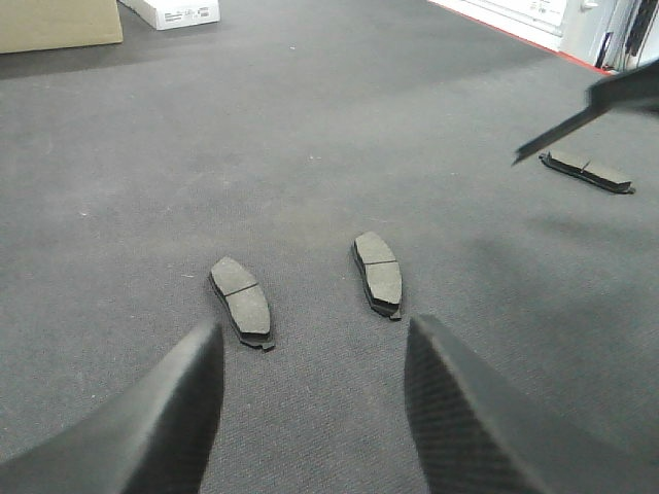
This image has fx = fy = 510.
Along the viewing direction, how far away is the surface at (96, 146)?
662 millimetres.
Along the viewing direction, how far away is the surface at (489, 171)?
640 millimetres.
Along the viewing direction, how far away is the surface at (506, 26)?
1114 millimetres.
